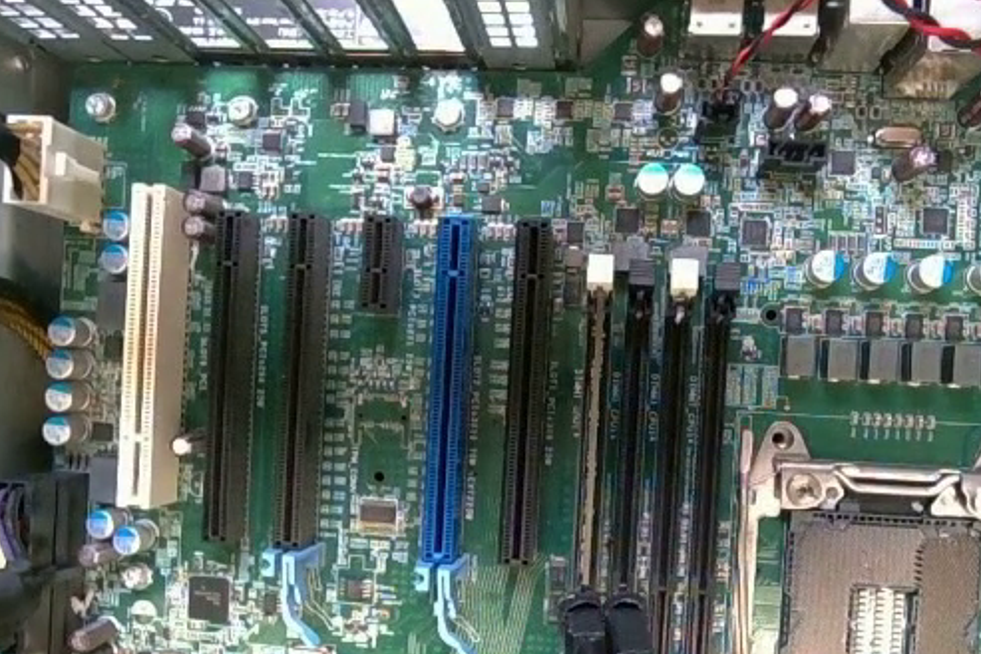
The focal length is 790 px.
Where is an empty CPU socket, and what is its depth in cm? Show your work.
Location: (892, 601)
Endpoints: (787, 613), (972, 629)
Size in the image = √((972 - 787)² + (629 - 613)²) = 186 px
Real size ≈ 4.7 cm
Distance = focal length × real size / size in the image = 790 × 4.7 / 186 = 20.0 cm
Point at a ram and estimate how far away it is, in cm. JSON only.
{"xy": [595, 436], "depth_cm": 20.6}
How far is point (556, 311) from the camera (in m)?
0.210
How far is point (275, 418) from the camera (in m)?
0.216
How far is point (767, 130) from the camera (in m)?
0.205
